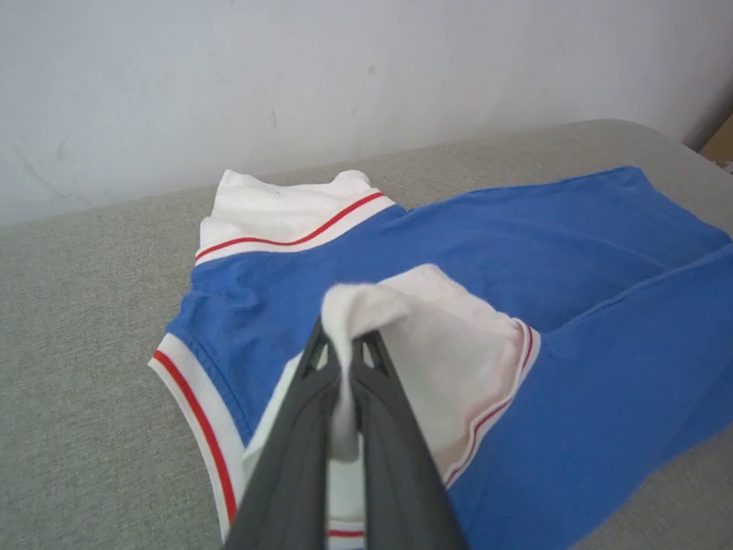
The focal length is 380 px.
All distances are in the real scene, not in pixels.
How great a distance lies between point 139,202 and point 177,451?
23.7 centimetres

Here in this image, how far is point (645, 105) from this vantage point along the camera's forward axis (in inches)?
29.12

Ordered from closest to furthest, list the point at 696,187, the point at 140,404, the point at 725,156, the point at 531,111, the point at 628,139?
the point at 140,404 → the point at 696,187 → the point at 628,139 → the point at 531,111 → the point at 725,156

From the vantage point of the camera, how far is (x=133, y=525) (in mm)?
170

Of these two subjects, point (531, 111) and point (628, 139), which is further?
point (531, 111)

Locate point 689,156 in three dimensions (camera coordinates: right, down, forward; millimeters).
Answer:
(421, -155, 485)

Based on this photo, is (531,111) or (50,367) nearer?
(50,367)

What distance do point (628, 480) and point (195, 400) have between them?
234 millimetres

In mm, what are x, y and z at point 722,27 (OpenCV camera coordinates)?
(654, -453, 656)

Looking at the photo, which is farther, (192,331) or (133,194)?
(133,194)

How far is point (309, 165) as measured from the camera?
518 millimetres

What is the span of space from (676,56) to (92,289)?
3.127 feet

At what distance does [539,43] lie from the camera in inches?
20.62

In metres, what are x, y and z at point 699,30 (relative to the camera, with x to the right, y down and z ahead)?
(0.589, -0.432, 0.636)

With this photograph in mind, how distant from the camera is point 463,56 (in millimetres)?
489

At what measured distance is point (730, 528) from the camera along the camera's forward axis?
0.21 meters

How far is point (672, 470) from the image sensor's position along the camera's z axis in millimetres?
220

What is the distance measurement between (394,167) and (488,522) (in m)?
0.32

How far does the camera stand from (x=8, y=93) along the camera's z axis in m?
0.32

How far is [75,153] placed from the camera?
382 mm

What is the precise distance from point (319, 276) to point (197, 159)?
27.8 centimetres

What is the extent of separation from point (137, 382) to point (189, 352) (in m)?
0.04

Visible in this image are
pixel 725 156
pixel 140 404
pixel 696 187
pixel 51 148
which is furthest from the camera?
pixel 725 156
